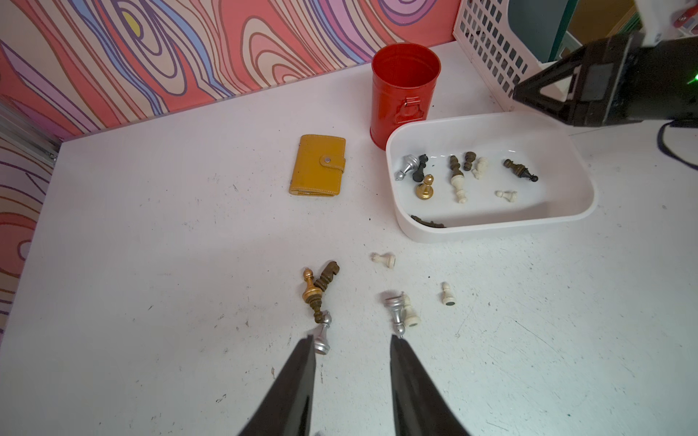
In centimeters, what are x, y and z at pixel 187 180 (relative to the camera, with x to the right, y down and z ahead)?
(-27.2, -5.3, 40.8)

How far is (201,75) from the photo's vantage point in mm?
476

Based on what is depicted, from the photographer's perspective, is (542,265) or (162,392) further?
(542,265)

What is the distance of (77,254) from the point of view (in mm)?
356

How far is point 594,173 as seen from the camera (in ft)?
1.235

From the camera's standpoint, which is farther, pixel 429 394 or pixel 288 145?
pixel 288 145

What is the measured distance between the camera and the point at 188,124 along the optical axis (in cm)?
46.8

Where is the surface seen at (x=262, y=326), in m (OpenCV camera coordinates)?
(-0.108, 0.130, 0.301)

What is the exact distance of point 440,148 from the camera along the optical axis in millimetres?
387

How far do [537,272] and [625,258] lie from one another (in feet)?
0.389

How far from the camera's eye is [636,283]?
0.302 meters

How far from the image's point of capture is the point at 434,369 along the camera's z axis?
273 mm

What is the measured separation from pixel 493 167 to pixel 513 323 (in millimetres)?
217

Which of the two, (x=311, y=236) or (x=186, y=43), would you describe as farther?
(x=186, y=43)

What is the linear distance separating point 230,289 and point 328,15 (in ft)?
1.580

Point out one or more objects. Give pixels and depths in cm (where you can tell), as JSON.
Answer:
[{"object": "yellow wallet", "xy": [317, 166], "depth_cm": 38.5}, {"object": "red cup", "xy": [404, 90], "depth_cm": 31.5}, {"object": "silver pawn", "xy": [321, 342], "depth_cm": 27.6}, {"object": "file organiser", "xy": [491, 44], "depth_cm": 46.0}, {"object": "table", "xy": [151, 264], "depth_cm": 34.4}, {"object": "storage box", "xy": [491, 227]}]

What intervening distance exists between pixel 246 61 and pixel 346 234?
391 millimetres

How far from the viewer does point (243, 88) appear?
0.520m
